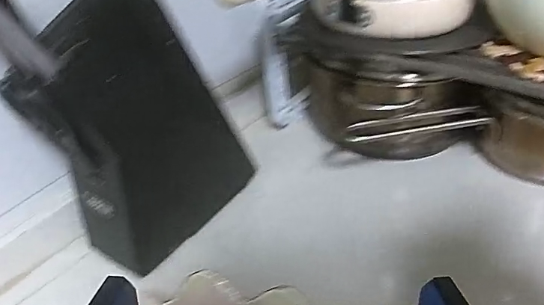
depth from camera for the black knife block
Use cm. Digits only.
35.3
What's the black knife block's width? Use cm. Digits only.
12.4
